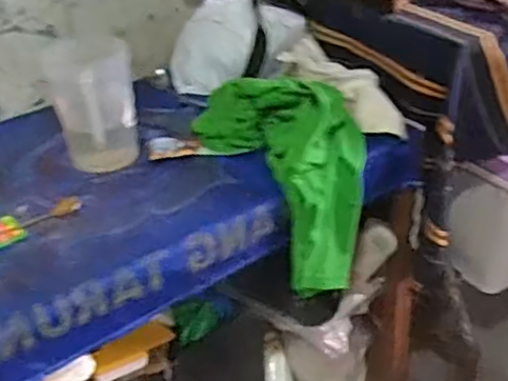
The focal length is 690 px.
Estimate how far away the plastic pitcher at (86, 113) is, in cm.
113.7
